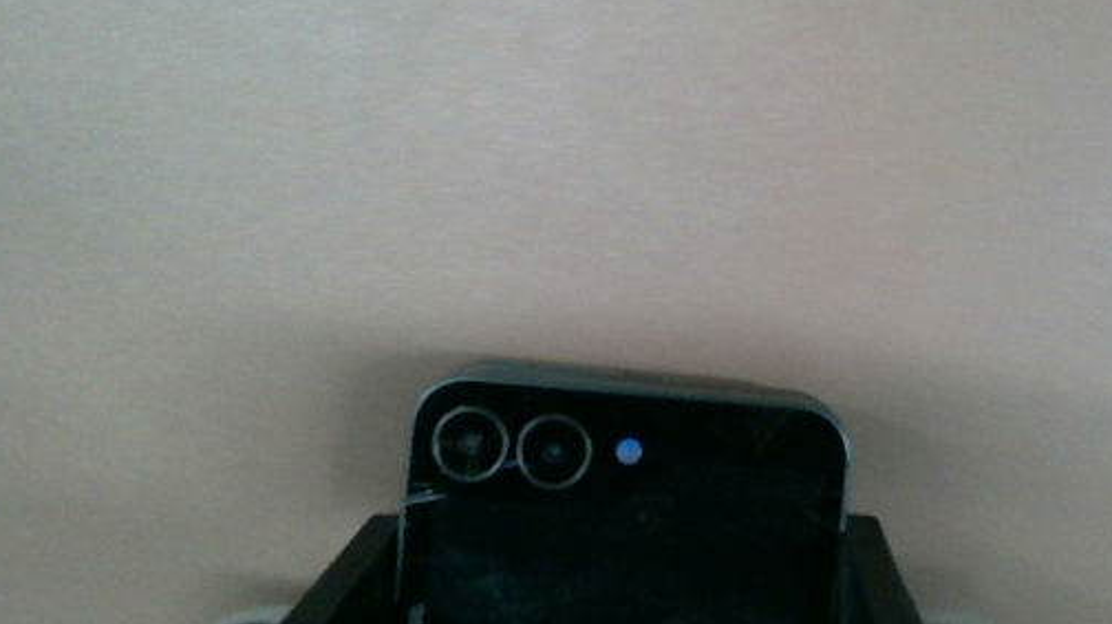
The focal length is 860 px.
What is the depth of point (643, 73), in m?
0.162
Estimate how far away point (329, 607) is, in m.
0.122
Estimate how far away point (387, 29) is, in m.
0.157
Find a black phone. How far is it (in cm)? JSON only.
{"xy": [623, 534], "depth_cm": 13.8}
